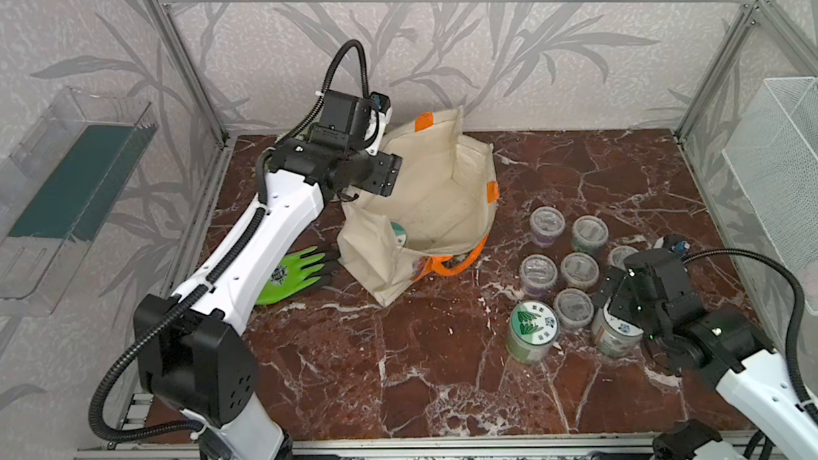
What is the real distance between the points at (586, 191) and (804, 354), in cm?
49.0
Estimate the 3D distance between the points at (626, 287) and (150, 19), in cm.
101.0
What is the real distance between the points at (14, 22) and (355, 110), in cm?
48.9
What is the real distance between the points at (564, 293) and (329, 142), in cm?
52.6
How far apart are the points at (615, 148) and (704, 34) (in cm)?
31.4
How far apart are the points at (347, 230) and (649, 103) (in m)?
0.823
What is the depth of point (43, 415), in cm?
72.5
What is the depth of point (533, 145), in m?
1.220
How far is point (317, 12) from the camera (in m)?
1.021
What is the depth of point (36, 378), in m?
0.709
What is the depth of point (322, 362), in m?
0.873
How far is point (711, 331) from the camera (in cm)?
54.2
